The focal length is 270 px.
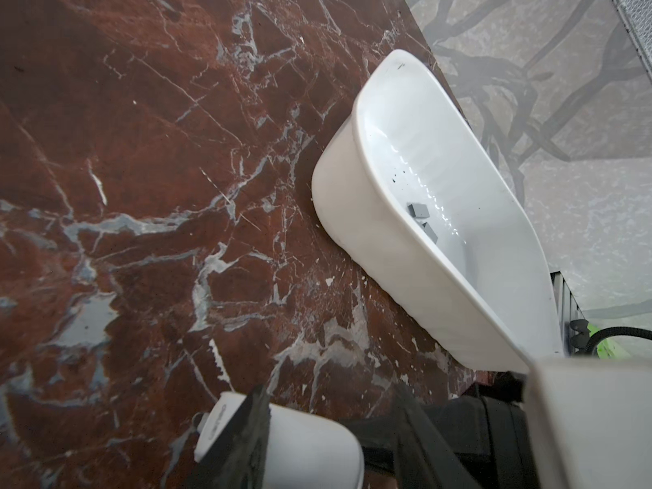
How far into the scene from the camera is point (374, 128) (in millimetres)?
258

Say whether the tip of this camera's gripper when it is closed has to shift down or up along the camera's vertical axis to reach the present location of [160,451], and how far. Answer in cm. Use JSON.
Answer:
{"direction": "down", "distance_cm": 2.3}

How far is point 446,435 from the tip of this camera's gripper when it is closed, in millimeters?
51

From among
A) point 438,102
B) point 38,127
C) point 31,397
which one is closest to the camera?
point 31,397

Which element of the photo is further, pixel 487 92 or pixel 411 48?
pixel 487 92

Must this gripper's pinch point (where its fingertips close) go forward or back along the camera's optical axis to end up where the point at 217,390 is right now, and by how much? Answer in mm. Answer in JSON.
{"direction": "forward", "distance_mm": 29}

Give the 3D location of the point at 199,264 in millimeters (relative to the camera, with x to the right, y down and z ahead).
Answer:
(-61, 9, 135)

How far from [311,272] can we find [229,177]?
0.07 metres

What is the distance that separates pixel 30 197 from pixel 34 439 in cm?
7.9

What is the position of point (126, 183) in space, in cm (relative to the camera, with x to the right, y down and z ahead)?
(-9.1, -2.6, 12.6)

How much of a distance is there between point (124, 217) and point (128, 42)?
0.09 metres

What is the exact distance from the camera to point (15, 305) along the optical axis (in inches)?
3.72

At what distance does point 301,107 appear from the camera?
21.6 cm

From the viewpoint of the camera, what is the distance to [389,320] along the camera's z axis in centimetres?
20.3

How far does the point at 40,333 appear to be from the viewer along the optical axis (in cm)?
9.6

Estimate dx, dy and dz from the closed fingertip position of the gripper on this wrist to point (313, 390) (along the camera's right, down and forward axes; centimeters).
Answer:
(-0.7, 2.4, 5.6)

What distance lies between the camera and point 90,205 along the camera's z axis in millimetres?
115

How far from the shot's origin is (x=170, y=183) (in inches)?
5.44

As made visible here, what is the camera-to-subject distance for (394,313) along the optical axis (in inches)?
8.21

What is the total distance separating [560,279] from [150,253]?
69.8 cm

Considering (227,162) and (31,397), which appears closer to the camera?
(31,397)

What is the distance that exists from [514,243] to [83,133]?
34.5 centimetres

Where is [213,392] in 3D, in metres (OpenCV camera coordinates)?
(-0.049, 0.061, 0.122)

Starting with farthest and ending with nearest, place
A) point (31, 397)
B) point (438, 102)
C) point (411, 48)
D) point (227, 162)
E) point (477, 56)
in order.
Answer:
point (477, 56) > point (411, 48) > point (438, 102) > point (227, 162) > point (31, 397)

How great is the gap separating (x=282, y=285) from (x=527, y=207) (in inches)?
23.09

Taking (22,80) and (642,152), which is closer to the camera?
(22,80)

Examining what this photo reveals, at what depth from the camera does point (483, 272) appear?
291mm
